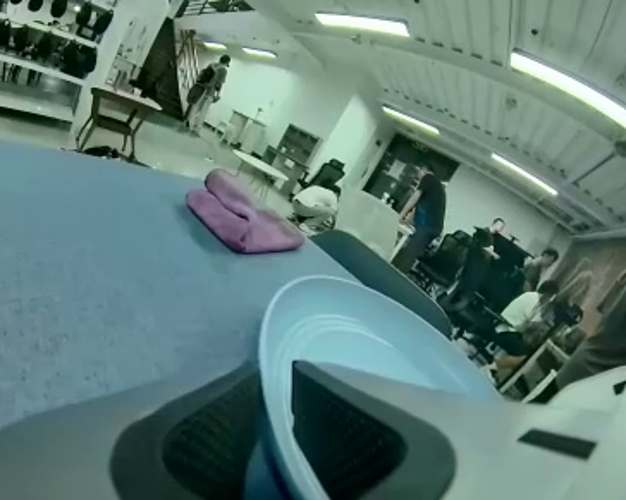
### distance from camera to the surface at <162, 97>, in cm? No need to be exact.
Around 360 centimeters.

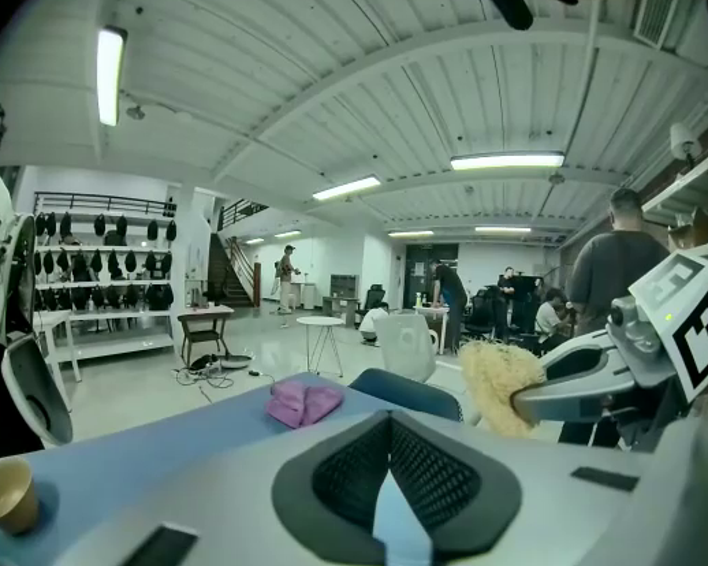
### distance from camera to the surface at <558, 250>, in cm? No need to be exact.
Around 326 centimeters.

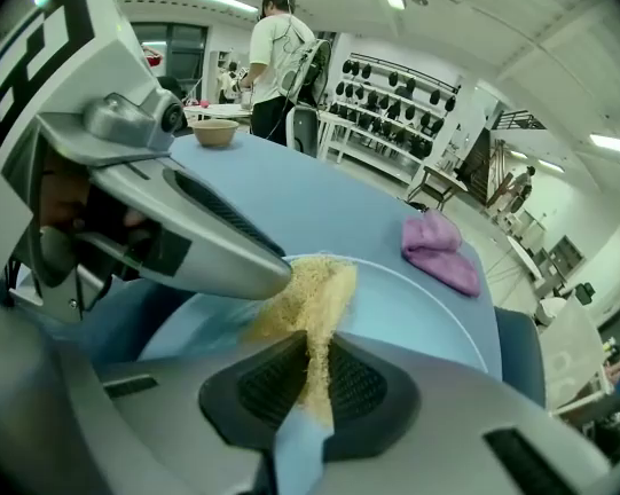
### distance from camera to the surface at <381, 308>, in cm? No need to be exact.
Around 14 centimeters.

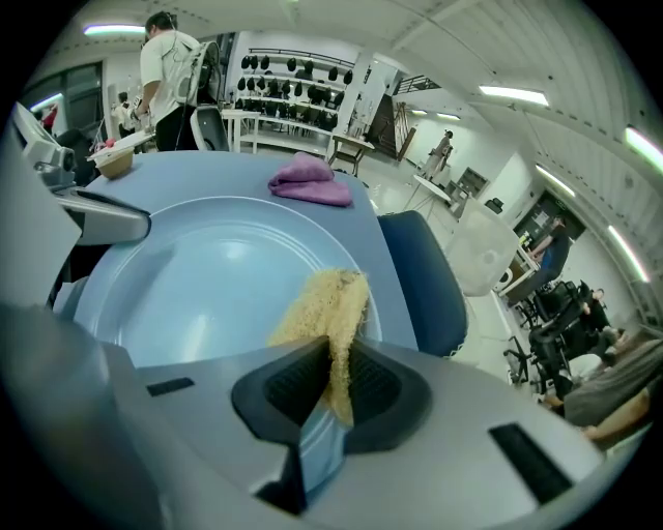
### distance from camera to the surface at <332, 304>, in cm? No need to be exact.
Around 12 centimeters.

